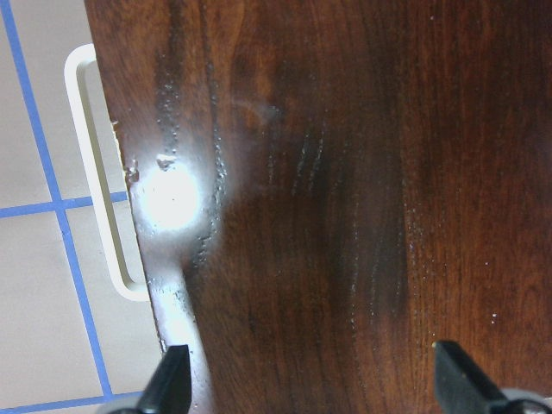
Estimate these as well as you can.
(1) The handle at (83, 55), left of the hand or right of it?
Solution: Pretty sure it's left.
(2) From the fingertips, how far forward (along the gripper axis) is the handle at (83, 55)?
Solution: Estimated 9.4cm.
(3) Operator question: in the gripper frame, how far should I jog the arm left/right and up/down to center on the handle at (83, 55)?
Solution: The gripper should go 13.0cm to the left and 13.9cm up.
